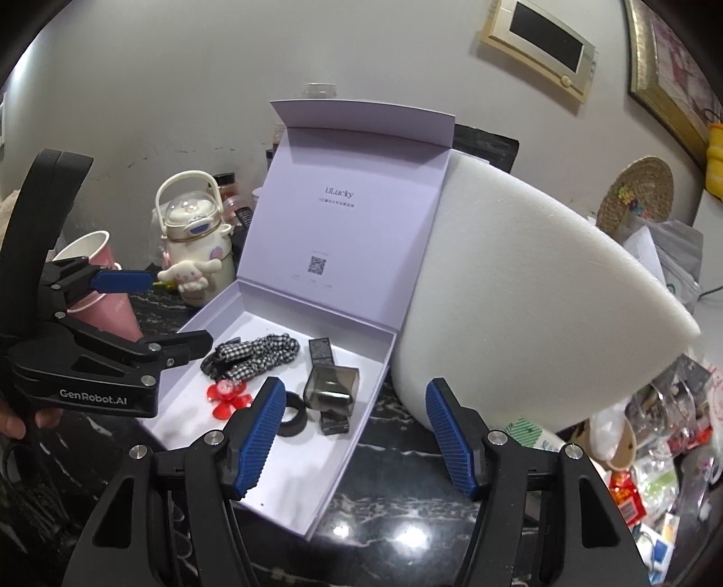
How far away does pixel (406, 412) sit from the point where this was shot in inches? Round it. Tell me briefly. Roughly 11 inches.
Could you tell me how far apart pixel (406, 412) and pixel (305, 517) really are in inches? Round it. Tell me briefly. Looks like 6 inches.
What's the depth of pixel (305, 517) in this frame in inches? Round it. Tell me briefly. 8 inches or so.
I wonder if pixel (293, 258) is further away from the camera than pixel (185, 153). (yes/no) no
I need the actual distance from pixel (293, 258) to pixel (185, 153), not the on-screen one. (Unit: inches) Round it. Tell me briefly. 18 inches
What's the camera's distance to pixel (209, 255) in inches? Round it. Tell me briefly. It's 13 inches away.
Compare pixel (382, 412) with pixel (545, 158): which one is closer to the camera? Tell me briefly. Should be pixel (382, 412).
How far is pixel (545, 158) from pixel (209, 255) in inches? Round it. Tell me briefly. Close to 24 inches.
